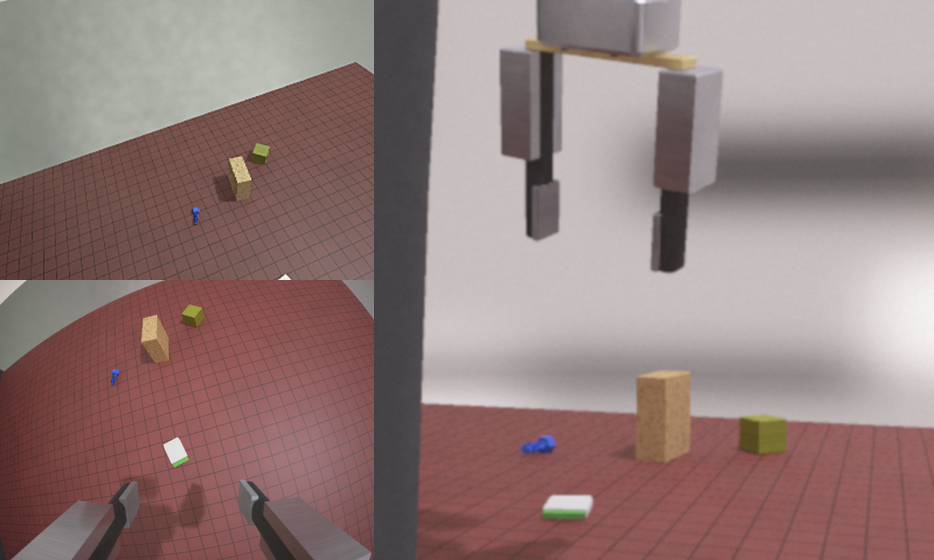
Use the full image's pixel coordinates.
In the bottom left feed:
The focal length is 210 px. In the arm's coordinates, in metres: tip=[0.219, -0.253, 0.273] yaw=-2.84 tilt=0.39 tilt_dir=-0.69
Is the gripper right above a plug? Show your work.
Plug: pixel (176, 452)
Going straight down, the gripper lands at: (212, 484)
Offset right in the image ≈ -0.062 m
Offset up in the image ≈ 0.059 m
Image right, in the arm's axes = (cos(yaw), sin(yaw)) = (cos(-2.84), sin(-2.84)) = (-0.955, -0.297)
Image up, in the arm's axes = (-sin(yaw), cos(yaw)) = (0.297, -0.955)
Move = offset right · image right + offset up · image up = -0.062 · (-0.955, -0.297) + 0.059 · (0.297, -0.955) = (0.077, -0.038) m
Goal = tip + move = (0.219, -0.253) + (0.077, -0.038) = (0.296, -0.291) m
Distance to move = √(0.077² + (-0.038)²) = 0.086 m
Lined up (within 0.02 m)? 0.086 ≥ 0.02, so no
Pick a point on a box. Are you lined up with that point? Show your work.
Box: pixel (155, 339)
Going straight down, the gripper lands at: (212, 484)
Offset right in the image ≈ -0.085 m
Offset up in the image ≈ 0.254 m
Image right, in the arm's axes = (cos(yaw), sin(yaw)) = (cos(-2.84), sin(-2.84)) = (-0.955, -0.297)
Image up, in the arm's axes = (-sin(yaw), cos(yaw)) = (0.297, -0.955)
Move = offset right · image right + offset up · image up = -0.085 · (-0.955, -0.297) + 0.254 · (0.297, -0.955) = (0.157, -0.217) m
Goal = tip + move = (0.219, -0.253) + (0.157, -0.217) = (0.376, -0.470) m
Distance to move = √(0.157² + (-0.217)²) = 0.268 m
Lined up (within 0.02 m)? 0.268 ≥ 0.02, so no
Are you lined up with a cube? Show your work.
Cube: pixel (192, 315)
Going straight down, the gripper lands at: (212, 484)
Offset right in the image ≈ -0.022 m
Offset up in the image ≈ 0.342 m
Image right, in the arm's axes = (cos(yaw), sin(yaw)) = (cos(-2.84), sin(-2.84)) = (-0.955, -0.297)
Image up, in the arm's axes = (-sin(yaw), cos(yaw)) = (0.297, -0.955)
Move = offset right · image right + offset up · image up = -0.022 · (-0.955, -0.297) + 0.342 · (0.297, -0.955) = (0.123, -0.320) m
Goal = tip + move = (0.219, -0.253) + (0.123, -0.320) = (0.342, -0.573) m
Distance to move = √(0.123² + (-0.320)²) = 0.343 m
Lined up (within 0.02 m)? 0.343 ≥ 0.02, so no
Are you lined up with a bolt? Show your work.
Bolt: pixel (114, 376)
Going straight down, the gripper lands at: (212, 484)
Offset right in the image ≈ -0.206 m
Offset up in the image ≈ 0.230 m
Image right, in the arm's axes = (cos(yaw), sin(yaw)) = (cos(-2.84), sin(-2.84)) = (-0.955, -0.297)
Image up, in the arm's axes = (-sin(yaw), cos(yaw)) = (0.297, -0.955)
Move = offset right · image right + offset up · image up = -0.206 · (-0.955, -0.297) + 0.230 · (0.297, -0.955) = (0.265, -0.158) m
Goal = tip + move = (0.219, -0.253) + (0.265, -0.158) = (0.484, -0.411) m
Distance to move = √(0.265² + (-0.158)²) = 0.309 m
Lined up (within 0.02 m)? 0.309 ≥ 0.02, so no
